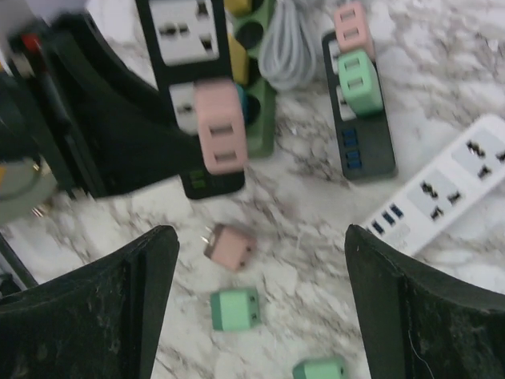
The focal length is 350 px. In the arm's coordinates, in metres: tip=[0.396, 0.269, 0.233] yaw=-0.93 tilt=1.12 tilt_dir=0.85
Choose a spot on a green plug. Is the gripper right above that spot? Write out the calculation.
Green plug: pixel (358, 74)
Spot straight below the gripper: (355, 247)
Error right in the picture ≈ 0.026 m
Error up in the picture ≈ 0.137 m
Picture right, in the arm's axes = (cos(yaw), sin(yaw)) = (cos(-0.93), sin(-0.93)) = (0.598, -0.802)
Picture up, in the arm's axes = (-sin(yaw), cos(yaw)) = (0.802, 0.598)
Move = error right * picture right + error up * picture up = 0.026 * (0.598, -0.802) + 0.137 * (0.802, 0.598) = (0.125, 0.061) m
Goal = tip + move = (0.396, 0.269) + (0.125, 0.061) = (0.521, 0.330) m
Distance to move = sqrt(0.125^2 + 0.061^2) = 0.139 m
Lined up (within 0.02 m)? 0.139 >= 0.02, so no
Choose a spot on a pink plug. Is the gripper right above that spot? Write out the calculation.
Pink plug: pixel (216, 94)
Spot straight below the gripper: (355, 247)
Error right in the picture ≈ -0.039 m
Error up in the picture ≈ 0.084 m
Picture right, in the arm's axes = (cos(yaw), sin(yaw)) = (cos(-0.93), sin(-0.93)) = (0.598, -0.802)
Picture up, in the arm's axes = (-sin(yaw), cos(yaw)) = (0.802, 0.598)
Move = error right * picture right + error up * picture up = -0.039 * (0.598, -0.802) + 0.084 * (0.802, 0.598) = (0.044, 0.082) m
Goal = tip + move = (0.396, 0.269) + (0.044, 0.082) = (0.440, 0.351) m
Distance to move = sqrt(0.044^2 + 0.082^2) = 0.093 m
Lined up (within 0.02 m)? 0.093 >= 0.02, so no
